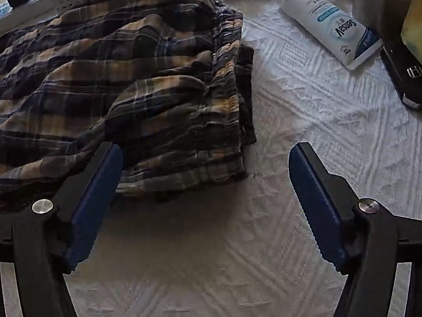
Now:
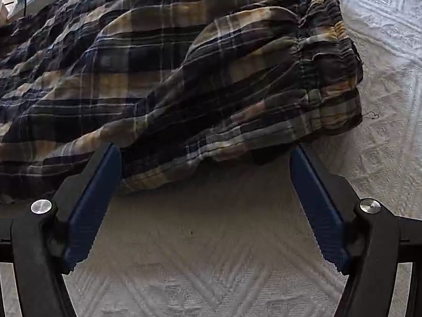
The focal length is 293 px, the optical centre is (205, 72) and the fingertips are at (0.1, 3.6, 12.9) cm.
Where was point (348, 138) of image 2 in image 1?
[240, 186]
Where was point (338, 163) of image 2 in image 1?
[229, 205]
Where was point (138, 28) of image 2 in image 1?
[77, 78]
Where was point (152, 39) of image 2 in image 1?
[87, 89]
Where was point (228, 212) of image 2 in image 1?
[134, 238]
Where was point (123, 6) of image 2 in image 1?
[69, 53]
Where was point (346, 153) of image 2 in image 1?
[239, 198]
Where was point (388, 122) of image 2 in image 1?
[279, 177]
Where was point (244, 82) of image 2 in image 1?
[153, 136]
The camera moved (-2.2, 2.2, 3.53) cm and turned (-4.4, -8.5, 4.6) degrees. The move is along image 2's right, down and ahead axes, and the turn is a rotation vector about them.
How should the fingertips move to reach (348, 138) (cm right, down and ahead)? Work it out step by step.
Same point in image 1: (240, 186)
Lens distortion: too large to triangulate
Depth by eye ≈ 14.2 cm
Right of the camera ≈ 7.7 cm
Down from the camera ≈ 3.6 cm
Offset = (right, down, depth) − fingertips = (7.7, 3.6, 14.2) − (0.1, 3.6, 12.9) = (7.6, 0.0, 1.3) cm
Is that point where the fingertips would close? no
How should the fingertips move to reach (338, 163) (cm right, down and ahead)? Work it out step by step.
Same point in image 1: (229, 205)
Lens distortion: too large to triangulate
Depth by eye ≈ 13.5 cm
Right of the camera ≈ 6.9 cm
Down from the camera ≈ 4.7 cm
Offset = (right, down, depth) − fingertips = (6.9, 4.7, 13.5) − (0.1, 3.6, 12.9) = (6.8, 1.1, 0.6) cm
Is that point where the fingertips would close? no
